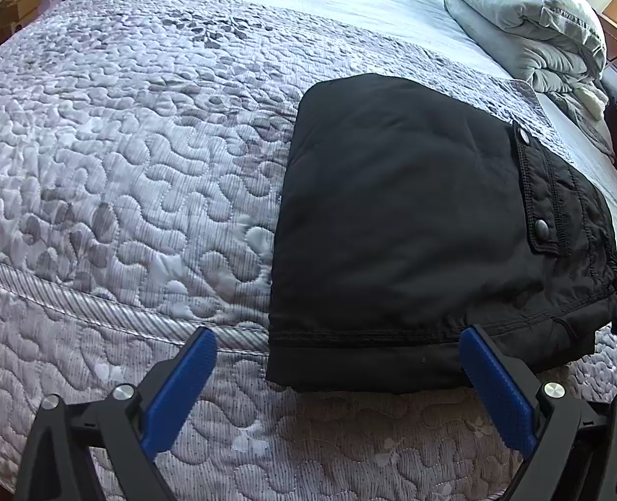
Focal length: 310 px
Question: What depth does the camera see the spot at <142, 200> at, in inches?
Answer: 7.5

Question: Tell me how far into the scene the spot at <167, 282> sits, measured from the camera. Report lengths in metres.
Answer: 0.175

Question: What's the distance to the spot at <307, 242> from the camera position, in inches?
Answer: 6.2

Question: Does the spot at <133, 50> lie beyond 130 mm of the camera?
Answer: yes

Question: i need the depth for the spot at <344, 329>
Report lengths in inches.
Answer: 5.5

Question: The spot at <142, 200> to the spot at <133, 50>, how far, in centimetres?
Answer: 25.5

